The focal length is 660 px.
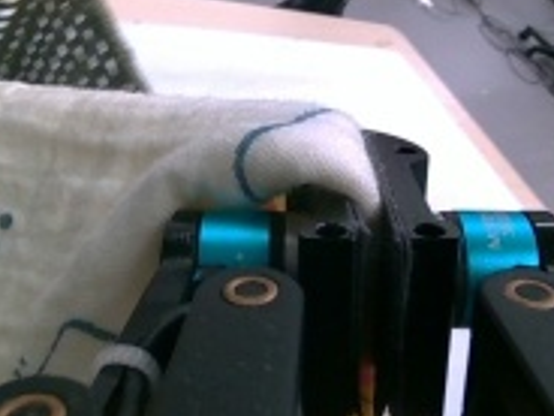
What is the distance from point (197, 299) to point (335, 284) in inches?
0.75

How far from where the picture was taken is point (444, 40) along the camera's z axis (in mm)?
3003

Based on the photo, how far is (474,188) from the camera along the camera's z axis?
70.3 centimetres

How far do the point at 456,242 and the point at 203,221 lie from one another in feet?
0.11

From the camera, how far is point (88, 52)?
0.32 metres

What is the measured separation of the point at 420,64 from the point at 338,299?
32.78 inches

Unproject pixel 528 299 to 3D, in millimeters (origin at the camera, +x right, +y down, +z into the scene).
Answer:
(27, 10, 71)

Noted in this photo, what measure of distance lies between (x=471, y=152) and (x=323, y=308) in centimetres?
71.2

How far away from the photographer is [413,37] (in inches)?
110.60

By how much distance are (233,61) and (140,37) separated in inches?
3.65

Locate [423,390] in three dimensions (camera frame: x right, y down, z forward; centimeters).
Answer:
(1.9, 2.3, 8.5)

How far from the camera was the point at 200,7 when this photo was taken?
0.63m

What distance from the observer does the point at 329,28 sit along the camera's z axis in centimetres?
77.4

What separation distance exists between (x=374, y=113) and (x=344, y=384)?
61.4 centimetres

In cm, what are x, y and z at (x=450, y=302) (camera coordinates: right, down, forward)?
(2.1, 1.2, 8.1)

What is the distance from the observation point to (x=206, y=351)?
0.06 m

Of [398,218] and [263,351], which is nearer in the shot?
[263,351]

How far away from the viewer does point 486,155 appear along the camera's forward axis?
0.81 m

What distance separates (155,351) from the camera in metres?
0.07
